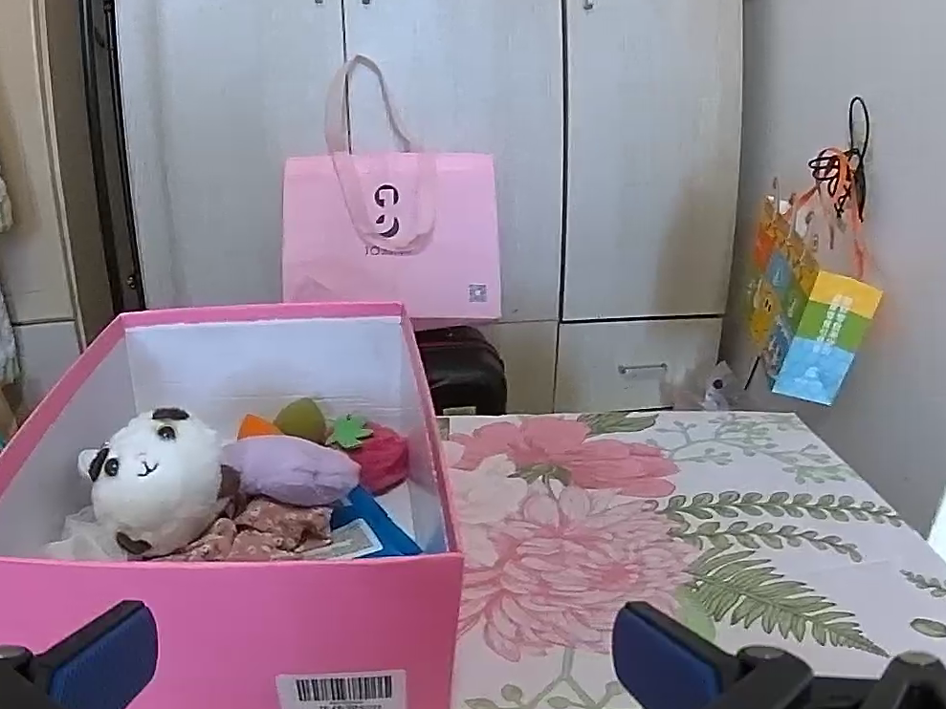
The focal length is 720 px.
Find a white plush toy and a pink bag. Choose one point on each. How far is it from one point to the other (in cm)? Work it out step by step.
White plush toy: at (159, 492), depth ≈ 33.6 cm
Pink bag: at (404, 225), depth ≈ 100.6 cm
Gap across the image ≈ 36.9 cm
Depth gap = 100.6 - 33.6 = 67.0 cm
Distance = sqrt(gap across the image^2 + depth gap^2) = sqrt(36.9^2 + 67.0^2) = 76.5 cm
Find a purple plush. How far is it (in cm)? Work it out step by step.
Position in the image: (292, 470)
Edge pixels: (282, 502), (298, 438)
Apparent span = sqrt((298 - 282)^2 + (502 - 438)^2) = 66 px
Real span ≈ 3.6 cm
Depth = focal length * real span / apparent span = 720 * 3.6 / 66 = 39.3 cm
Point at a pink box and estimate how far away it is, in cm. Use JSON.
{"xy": [238, 630], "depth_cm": 24.9}
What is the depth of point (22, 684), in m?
0.083
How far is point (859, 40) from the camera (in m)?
0.719
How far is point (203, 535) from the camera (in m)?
0.364
